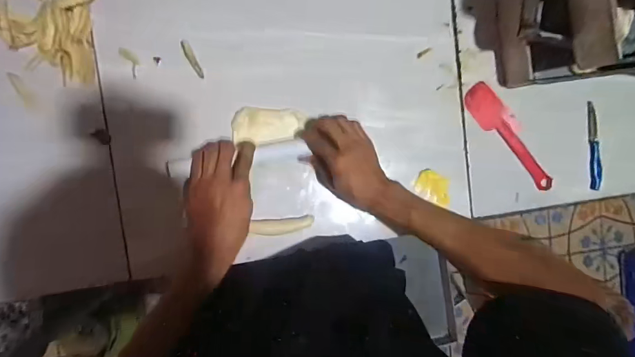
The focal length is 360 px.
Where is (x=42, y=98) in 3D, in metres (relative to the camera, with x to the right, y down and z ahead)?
(-0.347, -0.101, 0.453)

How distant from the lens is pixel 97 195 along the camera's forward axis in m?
0.474

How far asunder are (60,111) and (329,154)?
0.347 m

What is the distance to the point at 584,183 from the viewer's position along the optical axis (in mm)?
568

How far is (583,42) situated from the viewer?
1.373ft

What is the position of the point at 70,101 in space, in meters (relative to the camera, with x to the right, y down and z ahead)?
(-0.315, -0.098, 0.458)

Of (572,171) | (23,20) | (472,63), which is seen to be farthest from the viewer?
(572,171)

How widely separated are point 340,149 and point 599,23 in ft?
1.035

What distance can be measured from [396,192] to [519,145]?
22.9cm

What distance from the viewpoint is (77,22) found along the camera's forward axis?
45.0 centimetres

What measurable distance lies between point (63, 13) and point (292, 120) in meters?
0.311

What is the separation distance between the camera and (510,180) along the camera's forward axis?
54.8cm

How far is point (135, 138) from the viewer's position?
1.565 feet

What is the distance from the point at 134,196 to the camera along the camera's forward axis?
1.589 ft

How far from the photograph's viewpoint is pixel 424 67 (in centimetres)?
52.6

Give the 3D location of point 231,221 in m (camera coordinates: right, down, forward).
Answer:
(-0.102, 0.052, 0.428)

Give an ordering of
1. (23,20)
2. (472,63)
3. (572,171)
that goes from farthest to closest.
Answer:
1. (572,171)
2. (472,63)
3. (23,20)

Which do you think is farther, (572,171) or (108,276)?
(572,171)

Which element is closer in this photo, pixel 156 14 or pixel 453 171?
pixel 156 14

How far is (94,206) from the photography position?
1.553 feet

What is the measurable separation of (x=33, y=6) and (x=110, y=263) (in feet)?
1.095

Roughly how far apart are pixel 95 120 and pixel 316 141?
0.943 ft

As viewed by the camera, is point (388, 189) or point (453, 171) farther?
point (453, 171)
